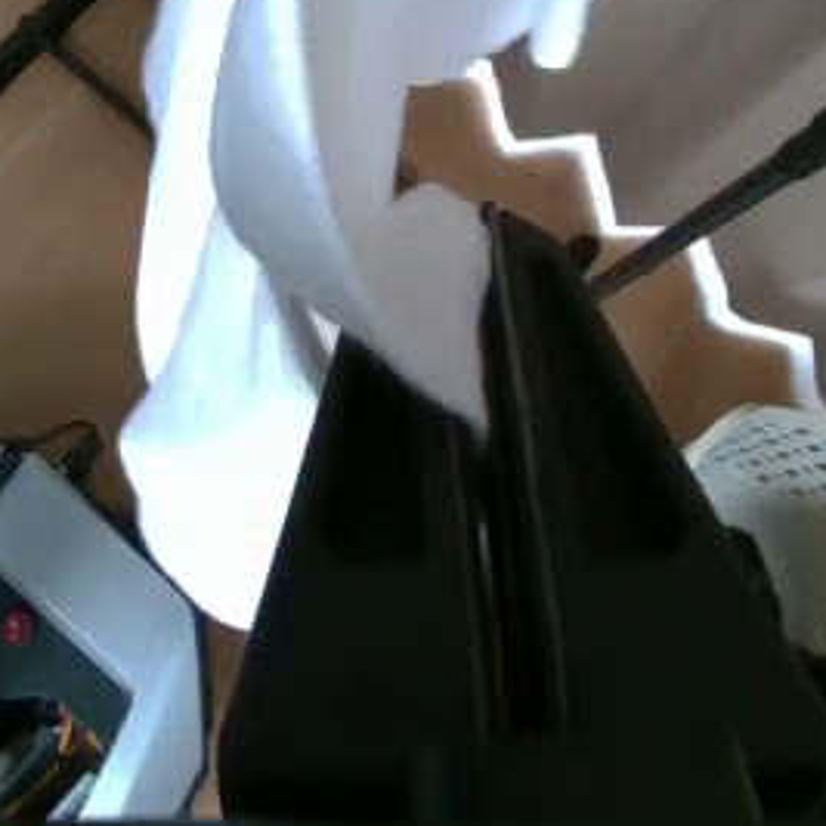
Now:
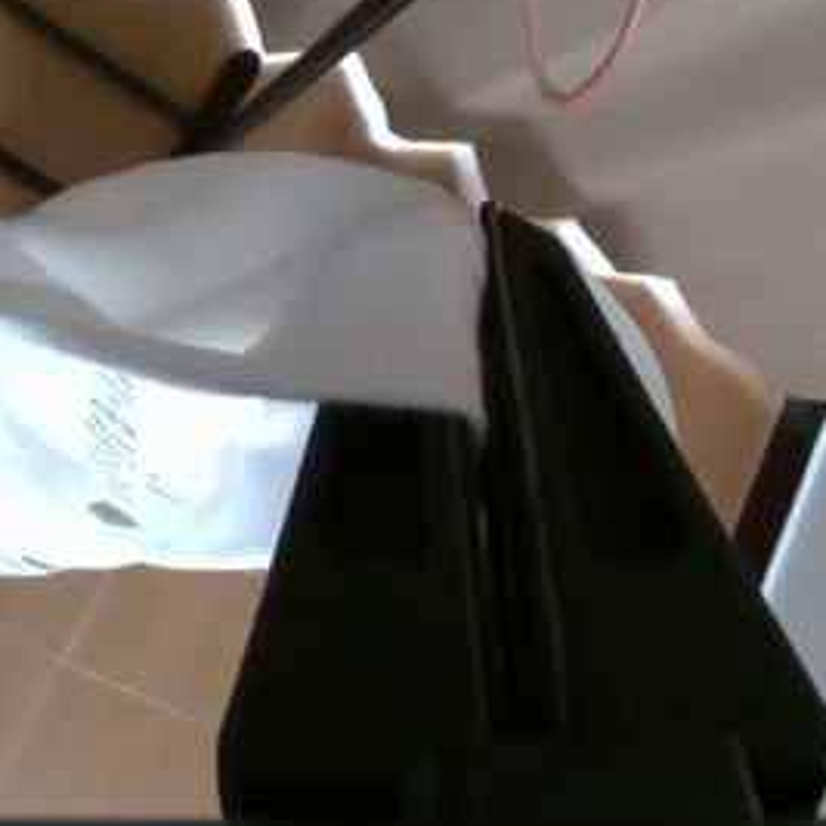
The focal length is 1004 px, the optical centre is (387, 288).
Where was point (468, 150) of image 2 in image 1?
[806, 342]
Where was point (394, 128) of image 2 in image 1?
[733, 308]
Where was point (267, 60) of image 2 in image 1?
[618, 236]
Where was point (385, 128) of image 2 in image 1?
[724, 307]
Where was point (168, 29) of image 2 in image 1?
[529, 200]
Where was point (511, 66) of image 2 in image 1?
out of view
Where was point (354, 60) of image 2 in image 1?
[703, 244]
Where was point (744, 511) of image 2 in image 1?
out of view
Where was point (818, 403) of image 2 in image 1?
out of view
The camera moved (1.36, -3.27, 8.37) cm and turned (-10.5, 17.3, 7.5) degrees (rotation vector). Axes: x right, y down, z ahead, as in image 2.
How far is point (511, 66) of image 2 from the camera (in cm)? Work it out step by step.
In image 1: out of view, so can't triangulate
Depth ≈ 108.9 cm
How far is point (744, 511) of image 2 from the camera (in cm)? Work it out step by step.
In image 1: out of view, so can't triangulate
Depth ≈ 156.8 cm
